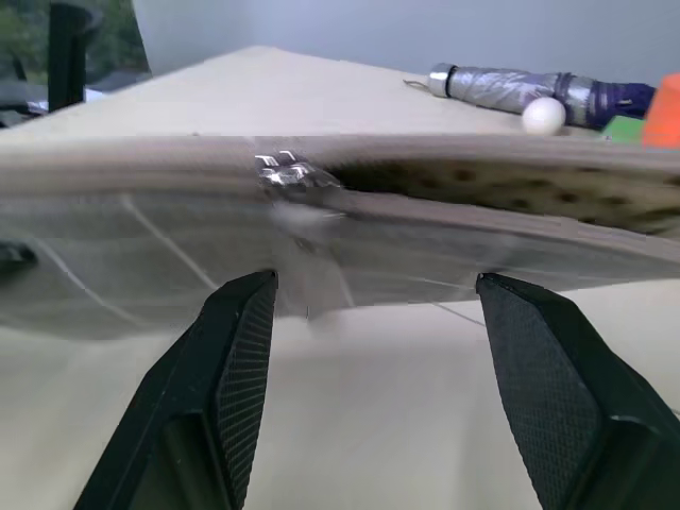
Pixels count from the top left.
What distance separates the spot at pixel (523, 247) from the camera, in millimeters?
roughly 83 mm
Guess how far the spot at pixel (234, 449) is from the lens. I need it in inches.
roughly 2.6 in
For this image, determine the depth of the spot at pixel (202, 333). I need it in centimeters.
roughly 6.9 cm
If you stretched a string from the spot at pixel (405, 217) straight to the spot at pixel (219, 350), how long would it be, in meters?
roughly 0.038 m
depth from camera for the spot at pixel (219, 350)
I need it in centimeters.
roughly 6.6 cm
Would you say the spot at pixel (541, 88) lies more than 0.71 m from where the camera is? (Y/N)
N
